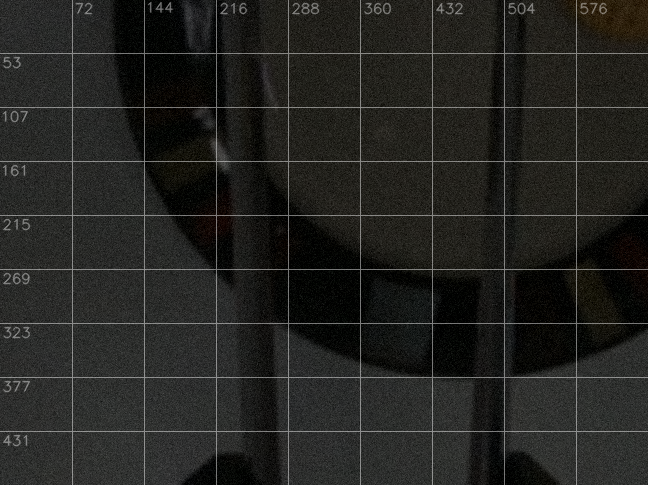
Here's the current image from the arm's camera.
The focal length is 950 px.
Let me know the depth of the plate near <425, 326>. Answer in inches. 12.5 in
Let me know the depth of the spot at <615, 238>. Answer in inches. 12.4 in
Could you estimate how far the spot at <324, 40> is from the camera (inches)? 12.7 in
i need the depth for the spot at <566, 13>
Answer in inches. 12.3 in
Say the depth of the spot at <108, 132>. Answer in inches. 13.5 in
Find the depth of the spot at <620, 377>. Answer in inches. 13.2 in
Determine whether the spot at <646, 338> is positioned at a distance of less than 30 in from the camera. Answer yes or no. yes
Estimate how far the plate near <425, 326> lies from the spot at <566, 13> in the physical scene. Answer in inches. 4.4 in
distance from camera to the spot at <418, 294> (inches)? 12.7 in
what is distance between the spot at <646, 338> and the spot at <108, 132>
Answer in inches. 8.0 in
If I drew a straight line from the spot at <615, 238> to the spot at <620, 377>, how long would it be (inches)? 2.2 in
